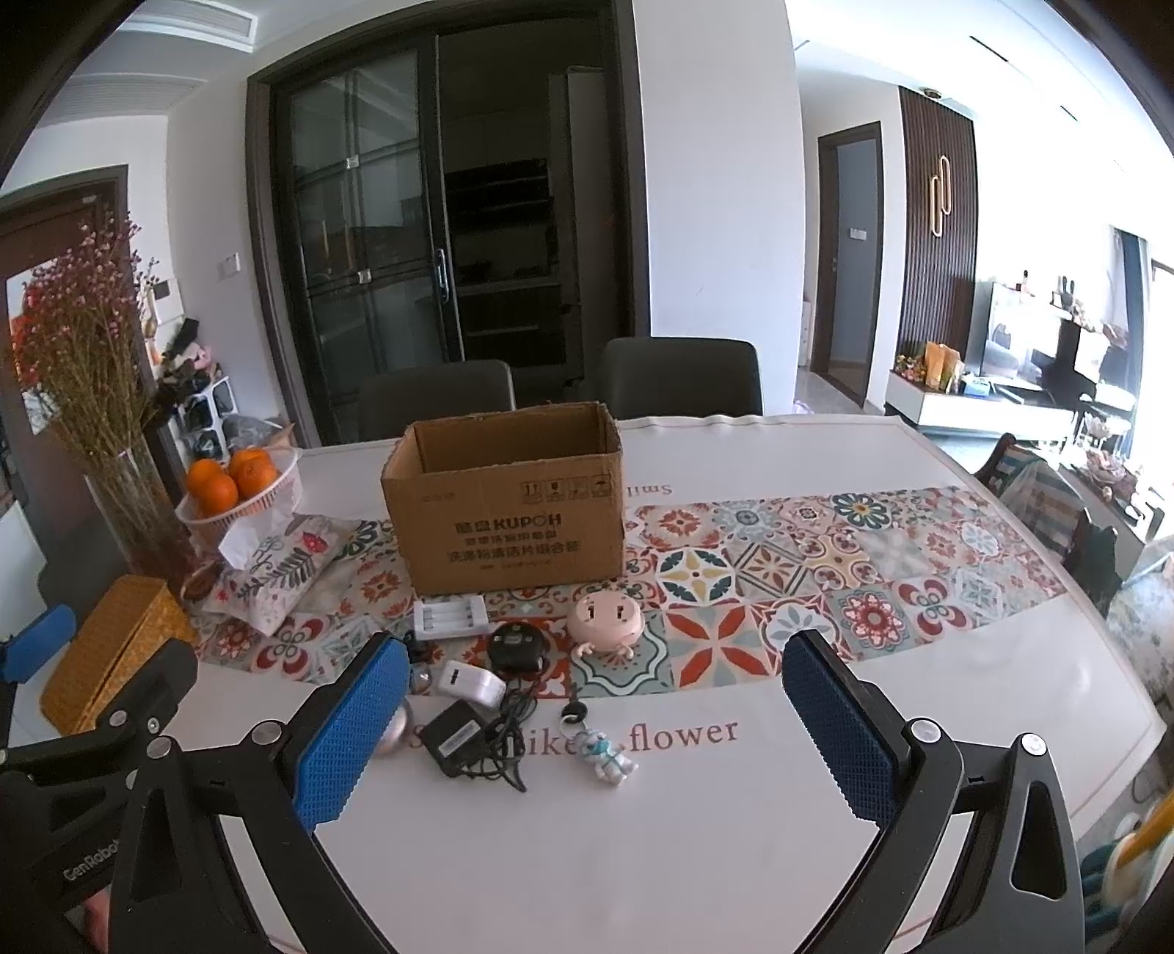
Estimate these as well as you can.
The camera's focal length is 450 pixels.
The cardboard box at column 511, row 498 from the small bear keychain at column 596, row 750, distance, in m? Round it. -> 0.23 meters
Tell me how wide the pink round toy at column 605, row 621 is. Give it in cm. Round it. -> 7 centimeters
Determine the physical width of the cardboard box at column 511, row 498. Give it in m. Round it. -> 0.23 meters
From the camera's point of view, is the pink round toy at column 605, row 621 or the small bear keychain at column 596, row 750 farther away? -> the pink round toy
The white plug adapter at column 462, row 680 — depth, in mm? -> 331 millimeters
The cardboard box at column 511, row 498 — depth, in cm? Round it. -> 41 centimeters
